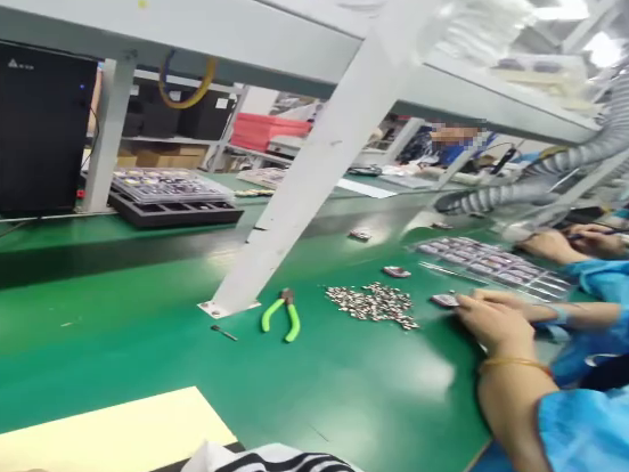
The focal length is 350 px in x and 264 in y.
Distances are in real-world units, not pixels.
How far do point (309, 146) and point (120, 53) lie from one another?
0.38 metres

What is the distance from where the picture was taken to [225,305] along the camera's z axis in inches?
19.55

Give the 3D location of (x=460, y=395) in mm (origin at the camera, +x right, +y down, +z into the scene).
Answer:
(164, 258, 537)

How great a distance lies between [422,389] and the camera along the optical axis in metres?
0.53

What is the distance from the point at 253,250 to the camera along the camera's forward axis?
0.46 m

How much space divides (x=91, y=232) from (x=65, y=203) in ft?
0.31

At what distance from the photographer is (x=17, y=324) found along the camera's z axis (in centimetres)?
30.3

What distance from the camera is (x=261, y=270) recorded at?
479 millimetres

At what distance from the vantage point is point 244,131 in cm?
230.7

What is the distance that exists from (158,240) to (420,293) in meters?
0.50

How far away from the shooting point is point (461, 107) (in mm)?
625

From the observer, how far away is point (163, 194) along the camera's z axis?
77.6 cm

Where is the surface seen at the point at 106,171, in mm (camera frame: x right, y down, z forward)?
(-360, -179, 618)

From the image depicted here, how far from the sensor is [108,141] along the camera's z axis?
1.939 ft

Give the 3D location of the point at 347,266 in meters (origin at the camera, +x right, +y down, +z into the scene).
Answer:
(0.063, 0.082, 0.831)

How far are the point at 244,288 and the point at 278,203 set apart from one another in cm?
15.5
